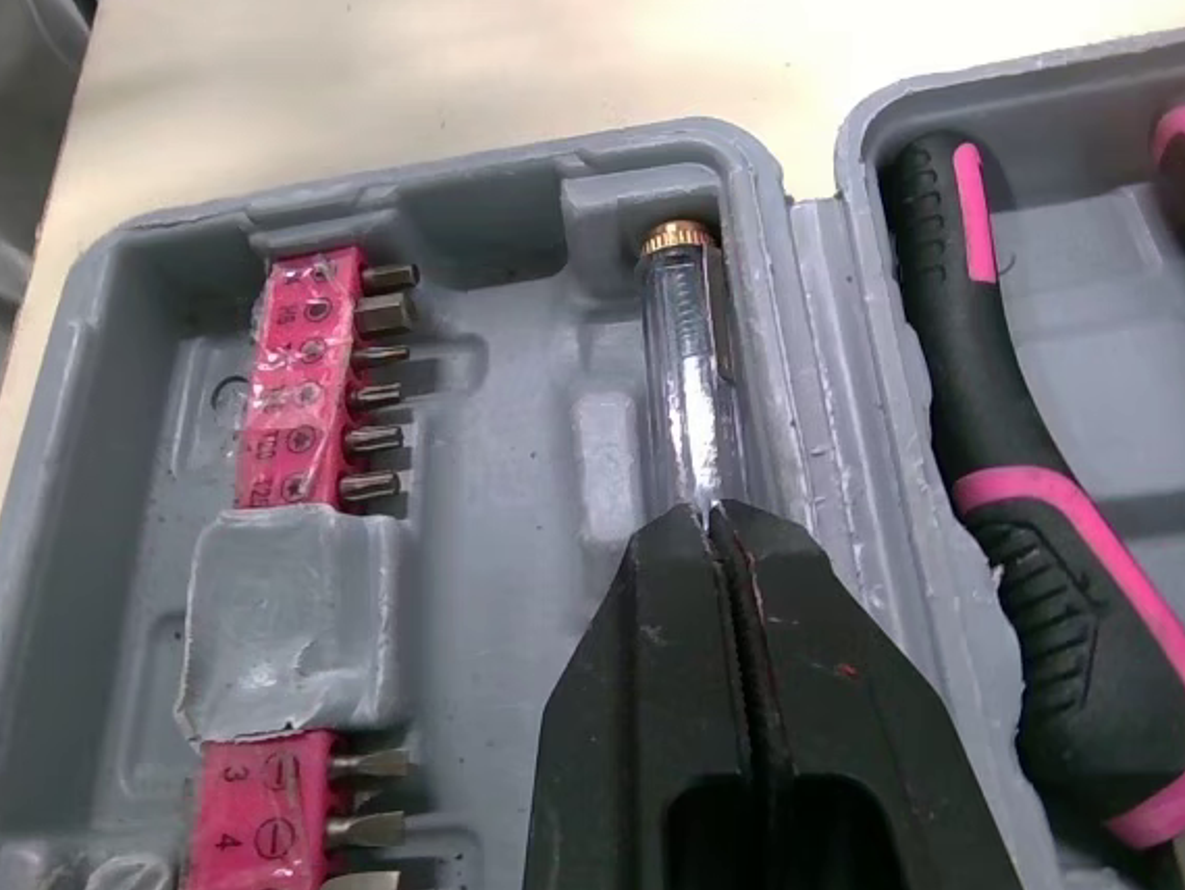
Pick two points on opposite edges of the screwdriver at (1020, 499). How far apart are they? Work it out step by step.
Physical size: about 8.2 cm
Opposite edges: (890, 225), (1179, 832)
Apparent size = sqrt((1179 - 890)^2 + (832 - 225)^2) = 672 px
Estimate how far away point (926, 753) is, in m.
0.06
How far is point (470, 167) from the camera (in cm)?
12.9
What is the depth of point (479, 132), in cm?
15.5
